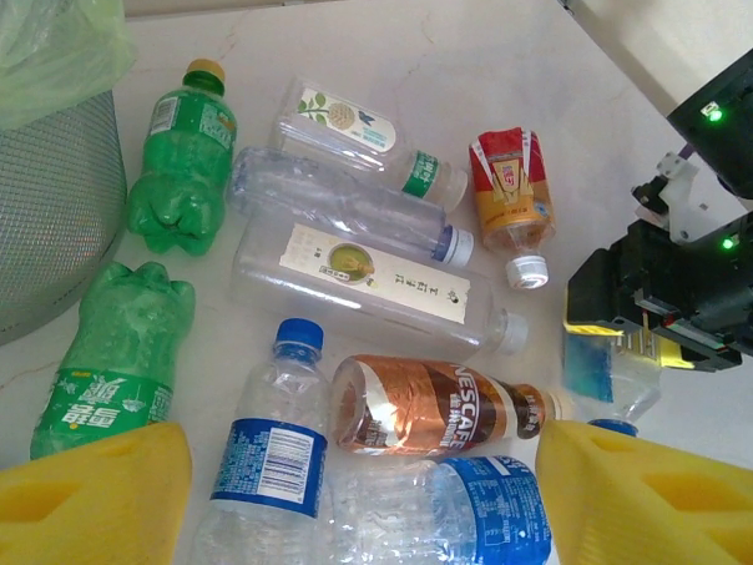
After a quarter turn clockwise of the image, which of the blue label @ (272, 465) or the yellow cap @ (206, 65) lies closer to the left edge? the blue label
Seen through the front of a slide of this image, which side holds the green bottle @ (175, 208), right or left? left
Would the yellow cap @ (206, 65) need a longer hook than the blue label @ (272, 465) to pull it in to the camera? yes
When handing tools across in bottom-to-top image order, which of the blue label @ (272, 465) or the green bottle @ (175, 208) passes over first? the blue label
